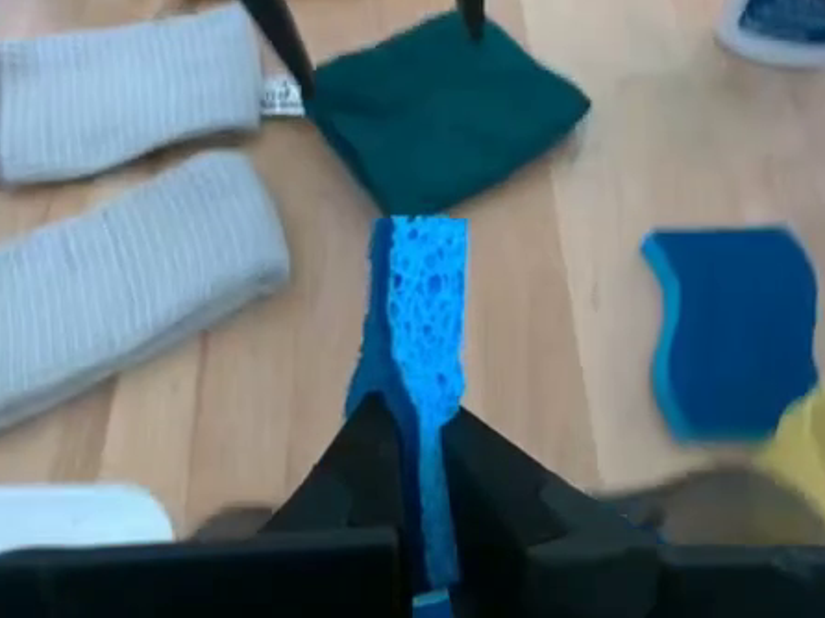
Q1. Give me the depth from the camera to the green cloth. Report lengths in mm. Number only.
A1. 341

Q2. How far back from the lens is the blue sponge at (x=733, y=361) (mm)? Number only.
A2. 260

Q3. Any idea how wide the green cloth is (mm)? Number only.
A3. 125

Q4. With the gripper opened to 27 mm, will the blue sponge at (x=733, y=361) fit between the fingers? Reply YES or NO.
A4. NO.

